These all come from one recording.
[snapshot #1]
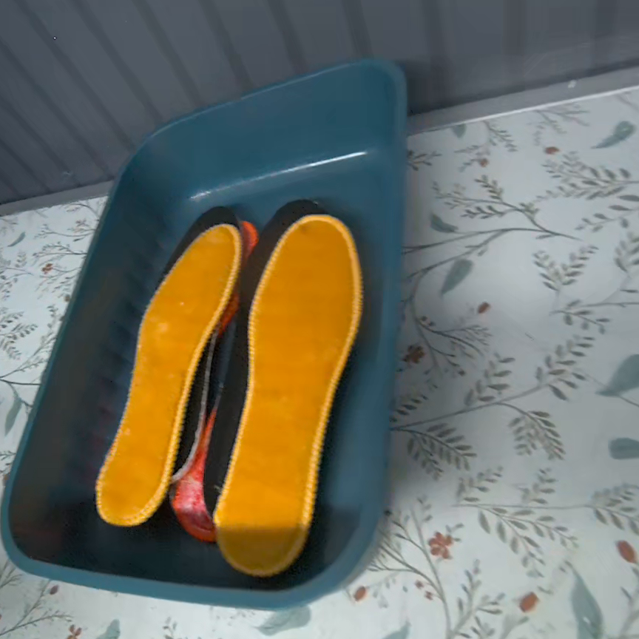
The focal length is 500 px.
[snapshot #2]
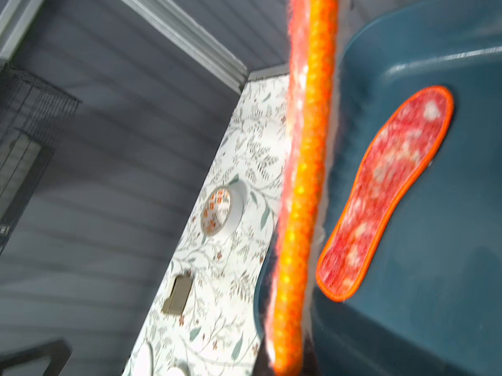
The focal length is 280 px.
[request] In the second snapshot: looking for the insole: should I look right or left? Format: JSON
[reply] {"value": "right"}
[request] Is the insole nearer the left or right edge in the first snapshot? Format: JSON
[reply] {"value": "left"}
